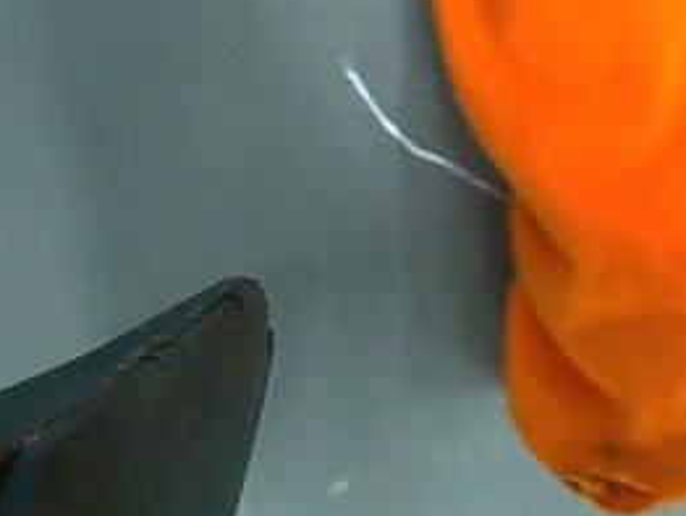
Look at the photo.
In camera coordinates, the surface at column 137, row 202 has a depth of 17.9 cm.
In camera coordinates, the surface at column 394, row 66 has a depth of 18.4 cm.
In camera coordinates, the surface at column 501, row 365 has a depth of 20.0 cm.
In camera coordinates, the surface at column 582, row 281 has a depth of 16.5 cm.
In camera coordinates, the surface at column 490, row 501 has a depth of 20.4 cm.
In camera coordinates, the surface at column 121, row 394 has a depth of 10.9 cm.
